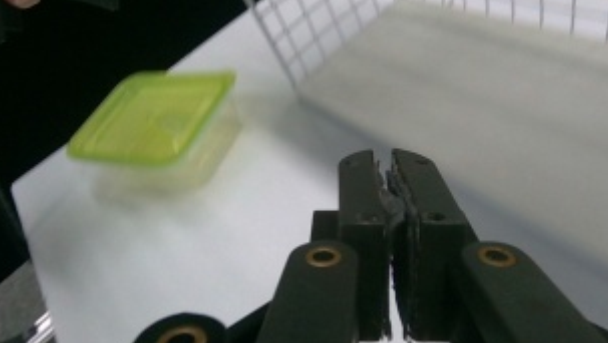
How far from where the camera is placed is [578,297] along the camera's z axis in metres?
0.216

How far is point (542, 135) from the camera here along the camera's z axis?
0.872 feet

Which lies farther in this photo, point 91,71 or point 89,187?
point 91,71

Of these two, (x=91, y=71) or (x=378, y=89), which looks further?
(x=91, y=71)

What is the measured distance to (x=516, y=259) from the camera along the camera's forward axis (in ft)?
0.222

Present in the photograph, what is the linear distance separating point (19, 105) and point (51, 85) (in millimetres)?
68

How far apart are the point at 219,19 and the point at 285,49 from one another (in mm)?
557

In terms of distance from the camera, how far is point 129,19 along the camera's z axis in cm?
87.9

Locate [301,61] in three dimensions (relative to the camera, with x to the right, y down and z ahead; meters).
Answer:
(-0.001, -0.102, 0.404)

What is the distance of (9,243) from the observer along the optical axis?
1.210 meters

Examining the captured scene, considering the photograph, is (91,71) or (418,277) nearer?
(418,277)

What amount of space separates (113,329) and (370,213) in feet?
1.020

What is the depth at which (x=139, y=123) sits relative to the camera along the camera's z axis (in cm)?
44.6

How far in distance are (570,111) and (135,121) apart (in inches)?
15.02

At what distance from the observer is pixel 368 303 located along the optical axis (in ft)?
0.262

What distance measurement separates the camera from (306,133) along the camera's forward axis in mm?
379

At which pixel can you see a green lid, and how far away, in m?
(155, 119), 0.449 m

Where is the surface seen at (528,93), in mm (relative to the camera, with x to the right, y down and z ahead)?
(158, -55, 290)
